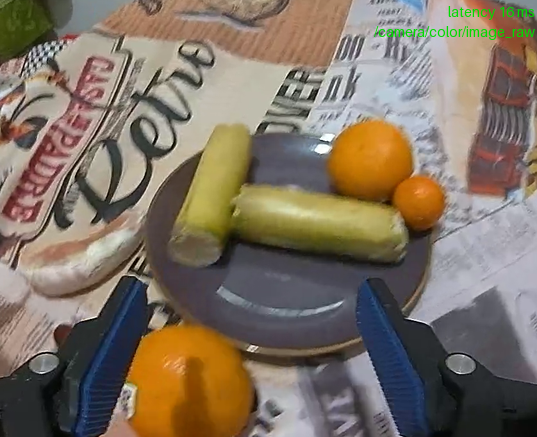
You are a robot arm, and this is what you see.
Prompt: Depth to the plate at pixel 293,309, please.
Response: 23.6 cm

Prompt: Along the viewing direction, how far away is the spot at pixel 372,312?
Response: 10.4 cm

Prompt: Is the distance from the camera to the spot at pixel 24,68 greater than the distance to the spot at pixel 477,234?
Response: yep

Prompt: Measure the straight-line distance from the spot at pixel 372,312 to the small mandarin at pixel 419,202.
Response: 15.8 cm

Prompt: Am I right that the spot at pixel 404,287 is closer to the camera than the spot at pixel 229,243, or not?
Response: yep

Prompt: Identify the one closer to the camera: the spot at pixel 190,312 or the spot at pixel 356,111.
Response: the spot at pixel 190,312

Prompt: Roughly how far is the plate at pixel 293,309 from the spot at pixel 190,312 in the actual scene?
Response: 6.2 cm

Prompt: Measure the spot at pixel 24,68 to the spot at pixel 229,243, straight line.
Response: 87.9 cm

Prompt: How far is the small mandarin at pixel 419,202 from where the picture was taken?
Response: 24.2 cm

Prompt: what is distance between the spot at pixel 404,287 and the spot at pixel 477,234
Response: 8.2 cm

